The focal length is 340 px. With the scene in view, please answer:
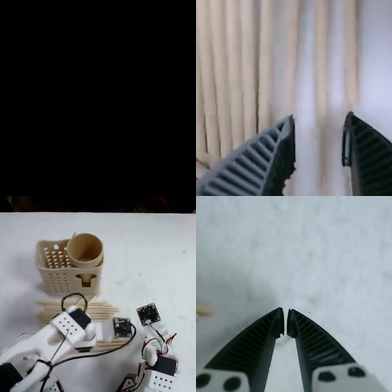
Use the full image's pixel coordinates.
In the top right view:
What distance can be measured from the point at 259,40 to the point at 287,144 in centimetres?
5.2

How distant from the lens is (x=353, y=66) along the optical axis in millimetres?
150

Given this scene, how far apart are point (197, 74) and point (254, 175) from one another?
0.247 ft

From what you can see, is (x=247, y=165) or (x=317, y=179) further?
(x=317, y=179)

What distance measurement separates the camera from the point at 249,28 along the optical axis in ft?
0.481

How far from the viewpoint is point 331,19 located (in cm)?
14.3

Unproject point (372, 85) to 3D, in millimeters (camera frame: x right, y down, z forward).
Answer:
(36, -6, 154)

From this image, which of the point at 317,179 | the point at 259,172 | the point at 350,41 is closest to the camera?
the point at 259,172

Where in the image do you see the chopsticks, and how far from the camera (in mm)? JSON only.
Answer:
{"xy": [228, 37], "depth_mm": 150}

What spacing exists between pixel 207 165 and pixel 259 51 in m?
0.072

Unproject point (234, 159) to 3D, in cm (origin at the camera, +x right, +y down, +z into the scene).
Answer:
(-1.8, 1.9, 11.0)

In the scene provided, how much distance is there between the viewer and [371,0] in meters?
0.137

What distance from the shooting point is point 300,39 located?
148 millimetres

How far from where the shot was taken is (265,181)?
10.0 centimetres

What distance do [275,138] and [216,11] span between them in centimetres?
6.1

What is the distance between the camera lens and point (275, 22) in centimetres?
14.5

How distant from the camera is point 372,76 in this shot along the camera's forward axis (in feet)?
0.498

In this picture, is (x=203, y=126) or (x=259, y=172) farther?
(x=203, y=126)
